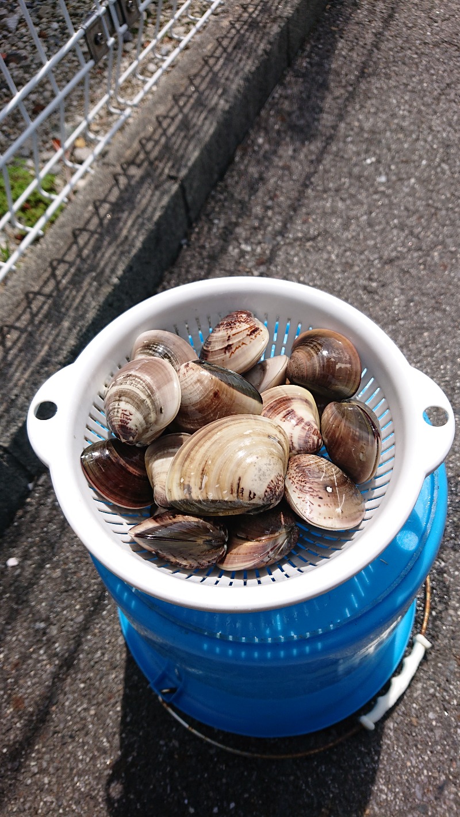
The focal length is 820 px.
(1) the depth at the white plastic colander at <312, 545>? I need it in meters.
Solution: I'd say 0.626 m.
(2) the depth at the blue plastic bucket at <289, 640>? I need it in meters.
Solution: I'd say 0.597 m.
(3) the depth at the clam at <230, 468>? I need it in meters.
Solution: I'd say 0.589 m.
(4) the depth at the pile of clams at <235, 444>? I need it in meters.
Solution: I'd say 0.599 m.
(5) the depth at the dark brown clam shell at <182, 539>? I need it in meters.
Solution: I'd say 0.589 m.
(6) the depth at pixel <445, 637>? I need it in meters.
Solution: I'd say 0.803 m.
